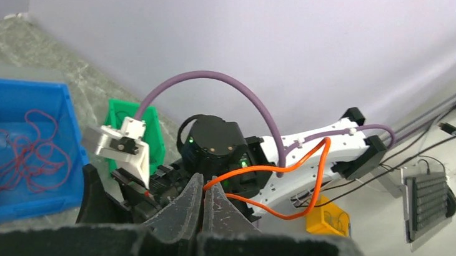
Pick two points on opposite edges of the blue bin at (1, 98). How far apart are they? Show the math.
Physical size ≈ 25.2 cm
Opposite edges: (18, 80), (39, 215)
Size in pixels = √((39 − 18)² + (215 − 80)²) = 137 px
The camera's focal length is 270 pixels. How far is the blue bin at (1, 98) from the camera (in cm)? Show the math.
Distance from the camera = focal length × physical size ÷ size in pixels = 270 × 25.2 ÷ 137 = 49.7 cm
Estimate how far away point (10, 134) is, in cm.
54.0
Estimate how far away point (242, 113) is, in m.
0.808
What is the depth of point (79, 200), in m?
0.491
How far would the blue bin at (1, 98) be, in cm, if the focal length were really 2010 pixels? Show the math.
Distance from the camera = focal length × physical size ÷ size in pixels = 2010 × 25.2 ÷ 137 = 369.7 cm
